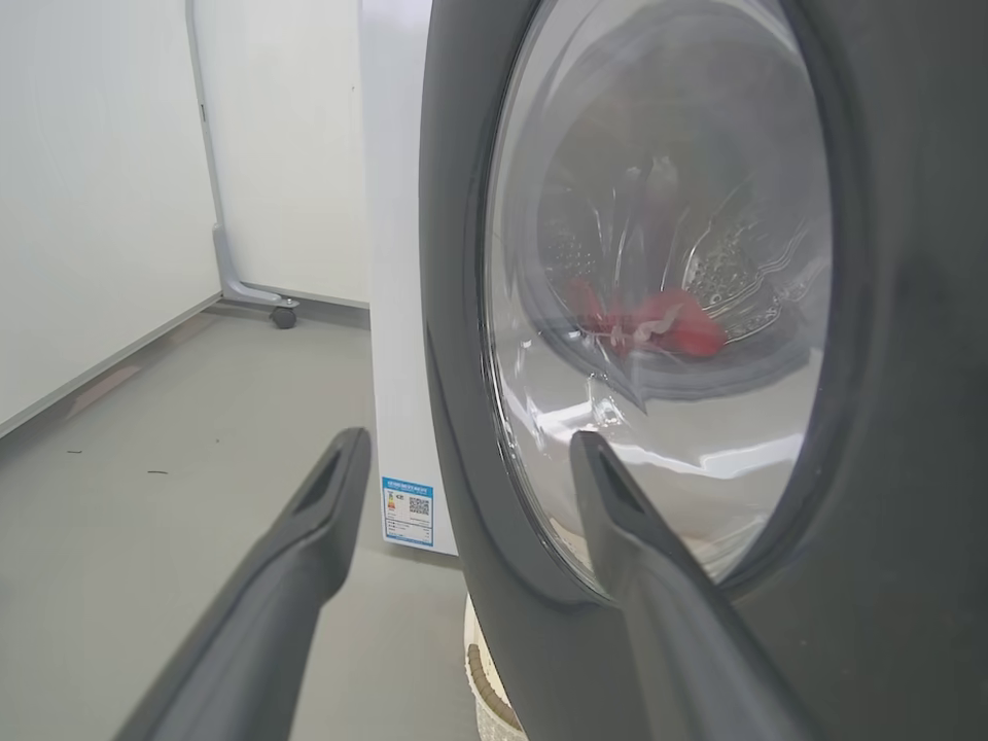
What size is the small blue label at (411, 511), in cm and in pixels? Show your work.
Real span ≈ 6.5 cm
Edge pixels: (381, 510), (434, 513)
Span in the image = √((434 − 381)² + (513 − 510)²) = 53 px
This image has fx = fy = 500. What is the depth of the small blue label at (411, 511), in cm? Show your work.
Distance = focal length × real span / span in the image = 500 × 6.5 / 53 = 61.3 cm
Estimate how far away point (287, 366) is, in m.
1.03
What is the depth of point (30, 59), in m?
0.64
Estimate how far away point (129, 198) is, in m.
0.85
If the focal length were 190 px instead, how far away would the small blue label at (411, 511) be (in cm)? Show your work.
Distance = focal length × real span / span in the image = 190 × 6.5 / 53 = 23.3 cm
